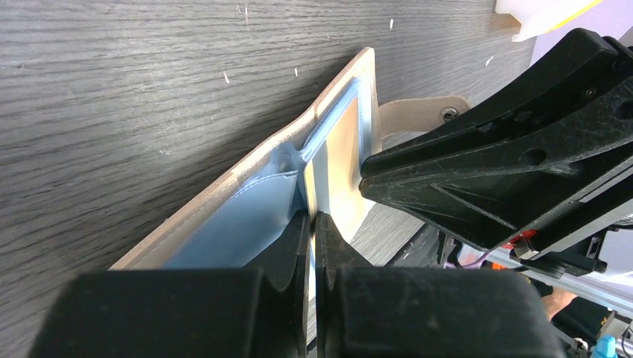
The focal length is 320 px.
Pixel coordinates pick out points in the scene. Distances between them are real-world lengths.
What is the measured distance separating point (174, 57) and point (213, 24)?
17 millimetres

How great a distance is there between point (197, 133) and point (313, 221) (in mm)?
61

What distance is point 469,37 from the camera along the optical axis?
0.29 meters

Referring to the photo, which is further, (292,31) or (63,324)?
(292,31)

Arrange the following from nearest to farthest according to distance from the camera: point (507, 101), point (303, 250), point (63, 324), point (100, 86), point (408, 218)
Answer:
point (63, 324) → point (100, 86) → point (303, 250) → point (507, 101) → point (408, 218)

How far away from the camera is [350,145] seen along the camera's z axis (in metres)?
0.17

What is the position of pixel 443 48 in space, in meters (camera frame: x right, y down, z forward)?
(0.097, -0.101, 0.247)

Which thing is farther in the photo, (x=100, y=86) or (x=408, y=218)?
(x=408, y=218)

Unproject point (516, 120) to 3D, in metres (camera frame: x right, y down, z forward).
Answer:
(0.098, -0.029, 0.157)

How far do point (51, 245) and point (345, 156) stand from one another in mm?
120

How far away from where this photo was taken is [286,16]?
122 mm

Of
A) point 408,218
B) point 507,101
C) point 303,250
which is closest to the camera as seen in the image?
point 303,250

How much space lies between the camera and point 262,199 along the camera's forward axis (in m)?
0.12

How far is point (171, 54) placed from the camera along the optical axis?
0.308 feet

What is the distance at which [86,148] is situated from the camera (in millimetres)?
84

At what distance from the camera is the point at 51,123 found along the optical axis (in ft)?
0.25

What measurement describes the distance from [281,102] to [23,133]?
0.269 feet

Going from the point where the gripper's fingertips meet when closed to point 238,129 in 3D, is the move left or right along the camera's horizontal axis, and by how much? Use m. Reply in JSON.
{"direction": "left", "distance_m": 0.026}

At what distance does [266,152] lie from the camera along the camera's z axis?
0.406 ft

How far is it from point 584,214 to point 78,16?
0.20 metres

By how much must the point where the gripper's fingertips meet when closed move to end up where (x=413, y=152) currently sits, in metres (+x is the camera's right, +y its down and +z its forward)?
(0.055, -0.033, 0.023)

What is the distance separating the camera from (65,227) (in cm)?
8.5

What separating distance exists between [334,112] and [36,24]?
10.1cm

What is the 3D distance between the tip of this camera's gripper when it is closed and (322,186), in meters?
0.02

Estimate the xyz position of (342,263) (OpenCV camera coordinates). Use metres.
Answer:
(0.007, 0.023, 0.087)

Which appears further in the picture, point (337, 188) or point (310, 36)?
point (337, 188)

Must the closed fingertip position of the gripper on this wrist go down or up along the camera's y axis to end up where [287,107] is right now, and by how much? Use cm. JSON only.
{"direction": "up", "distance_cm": 4.9}
